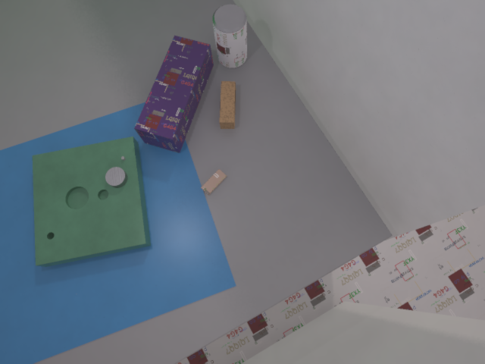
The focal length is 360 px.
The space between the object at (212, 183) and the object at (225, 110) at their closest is 91 millimetres.
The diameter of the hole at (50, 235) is 13 millimetres.
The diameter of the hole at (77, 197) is 44 millimetres.
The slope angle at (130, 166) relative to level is 0 degrees.
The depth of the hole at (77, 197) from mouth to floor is 10 millimetres.
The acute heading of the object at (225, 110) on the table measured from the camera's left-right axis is 89 degrees.
